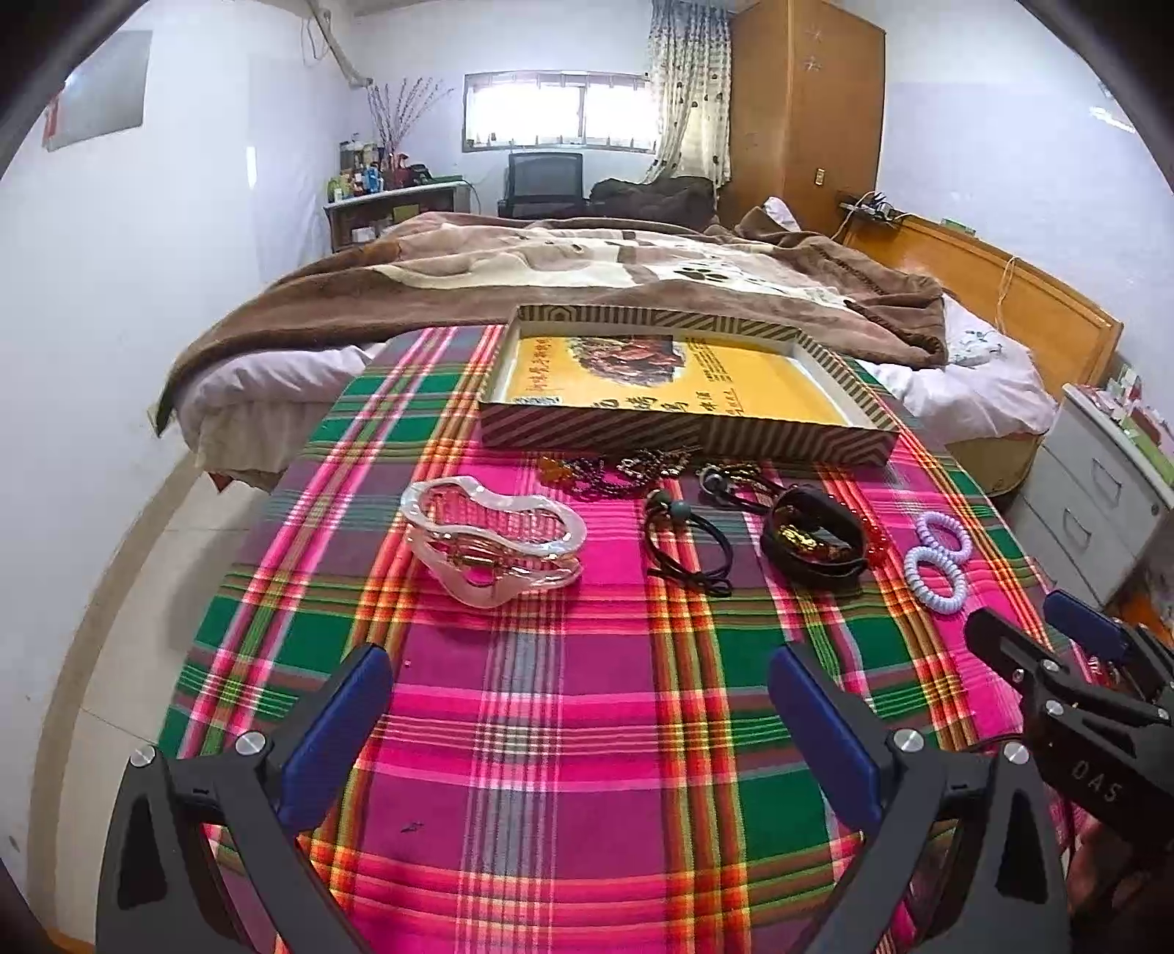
Check whether the width of the pearly hair clip @ (491,548) is under 10 cm.
yes
Distance between the plaid cloth @ (580,770) and the brown blanket @ (442,266) please
86.5 cm
Give me the range from the camera to the plaid cloth @ (580,770).
15.2 cm
Tell me how long the pearly hair clip @ (491,548) is, end to end.
8.5 cm
